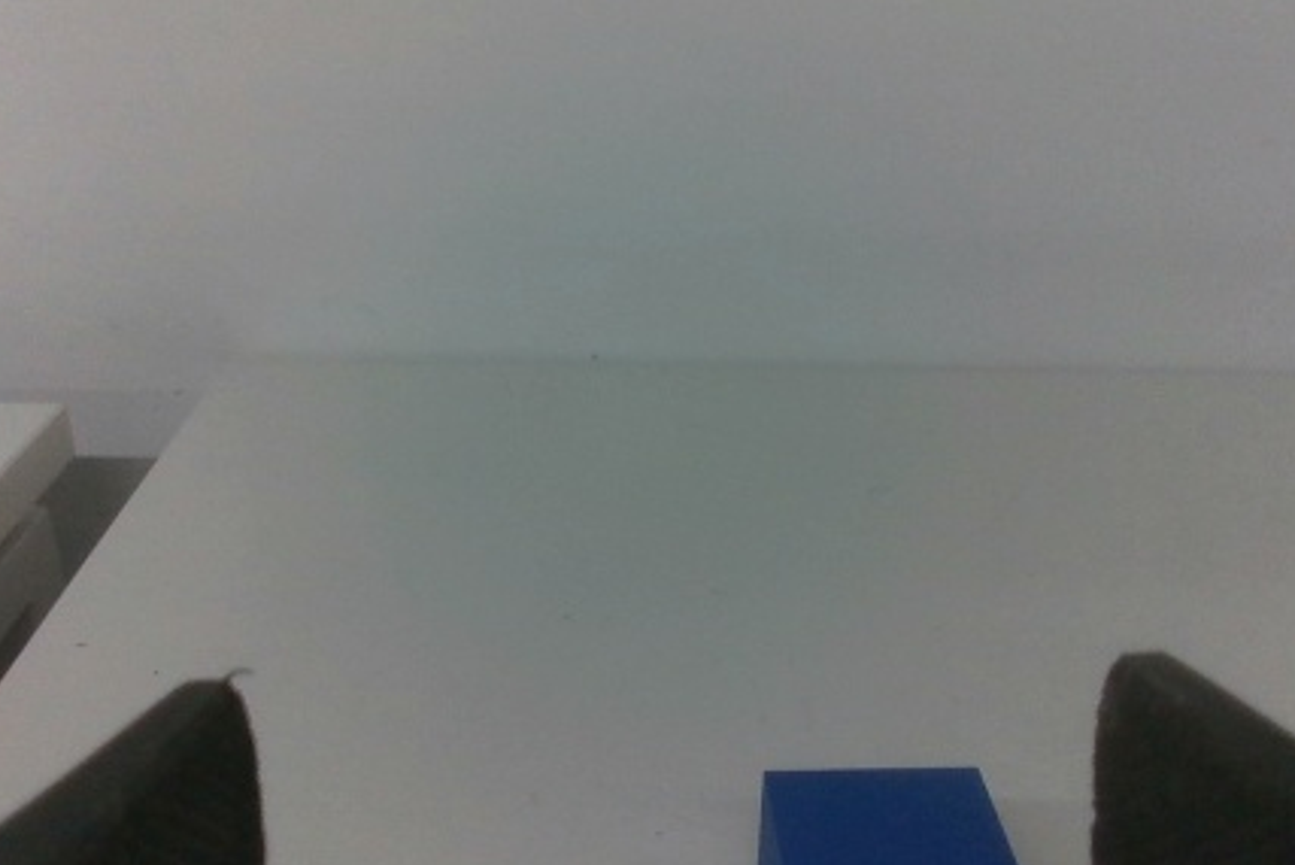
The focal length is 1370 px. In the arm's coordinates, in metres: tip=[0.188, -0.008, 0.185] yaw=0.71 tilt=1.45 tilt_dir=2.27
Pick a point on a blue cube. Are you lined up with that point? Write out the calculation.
Blue cube: at (896, 863)
Where the gripper would land if lowered vertically: below the picture
Error right in the picture ≈ 0.058 m
Error up in the picture ≈ 0.123 m
Picture right, in the arm's axes = (cos(yaw), sin(yaw)) = (cos(0.71), sin(0.71)) = (0.758, 0.652)
Picture up, in the arm's axes = (-sin(yaw), cos(yaw)) = (-0.652, 0.758)
Move = error right × picture right + error up × picture up = 0.058 × (0.758, 0.652) + 0.123 × (-0.652, 0.758) = (-0.036, 0.131) m
New position = tip + move = (0.188, -0.008) + (-0.036, 0.131) = (0.152, 0.123) m
Length of the move = √((-0.036)² + 0.131²) = 0.136 m
Lined up (within 0.02 m)? 0.136 ≥ 0.02, so no
